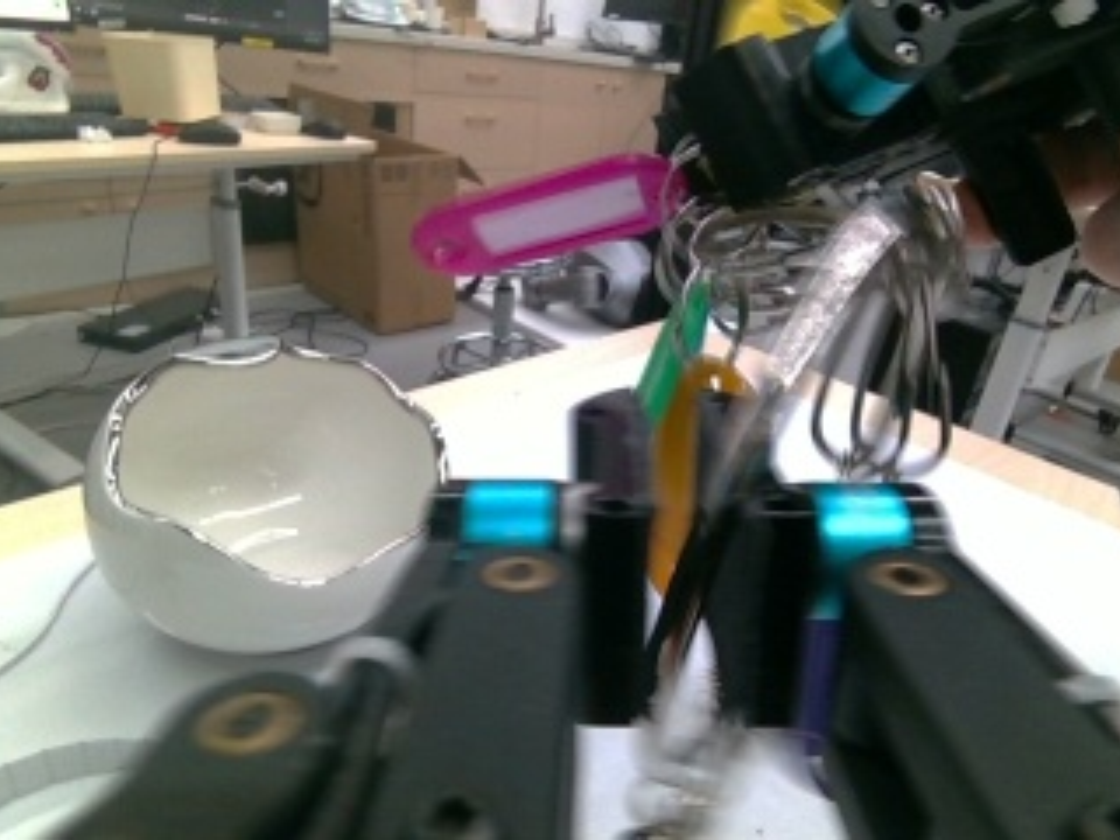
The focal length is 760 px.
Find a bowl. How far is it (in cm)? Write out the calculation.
Pixel: (267, 463)
Opposite edges: (221, 650), (296, 348)
Span in the image = √((296 - 221)² + (650 - 348)²) = 311 px
True span ≈ 13.0 cm
Depth = focal length × true span / span in the image = 760 × 13.0 / 311 = 31.8 cm
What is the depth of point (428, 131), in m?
2.811
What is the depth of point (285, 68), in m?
2.380
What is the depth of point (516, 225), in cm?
13.5
